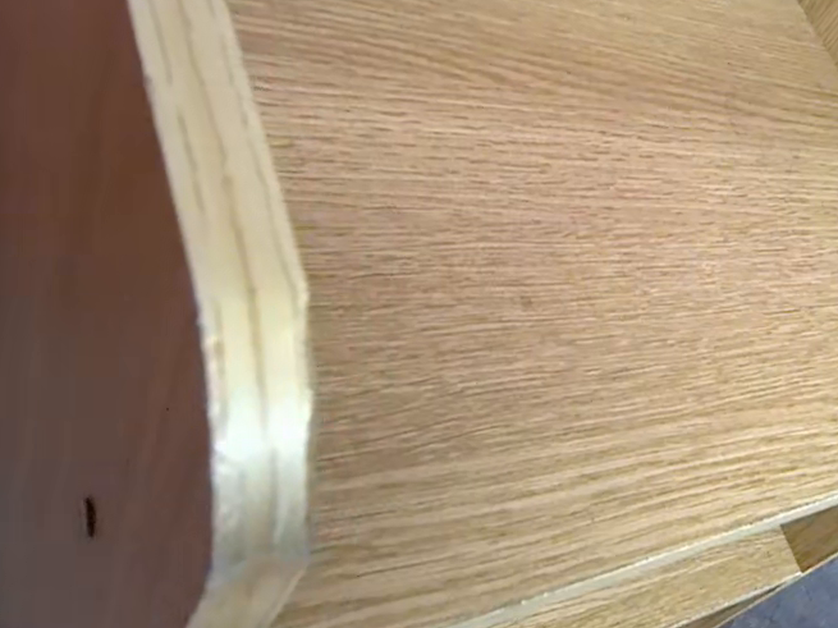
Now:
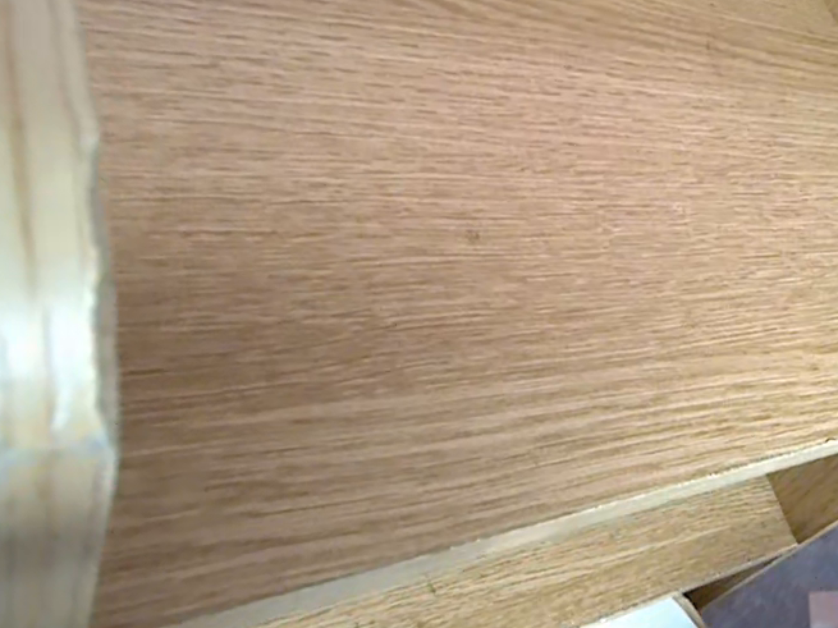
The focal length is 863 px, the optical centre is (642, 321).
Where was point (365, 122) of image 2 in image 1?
[425, 194]
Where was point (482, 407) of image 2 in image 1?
[542, 467]
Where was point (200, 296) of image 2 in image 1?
hidden
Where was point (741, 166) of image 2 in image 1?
[761, 224]
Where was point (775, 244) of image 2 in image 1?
[795, 299]
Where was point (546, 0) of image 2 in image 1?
[580, 66]
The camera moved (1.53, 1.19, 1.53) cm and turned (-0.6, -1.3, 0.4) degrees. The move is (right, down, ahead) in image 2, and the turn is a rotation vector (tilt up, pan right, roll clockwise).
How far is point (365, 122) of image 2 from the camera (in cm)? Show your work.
In image 1: (425, 194)
Lens distortion: small, but non-square pixels can throw off triangulation
Depth: about 20.2 cm
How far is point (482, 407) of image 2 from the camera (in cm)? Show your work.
In image 1: (542, 467)
Lens distortion: small, but non-square pixels can throw off triangulation
Depth: about 17.8 cm
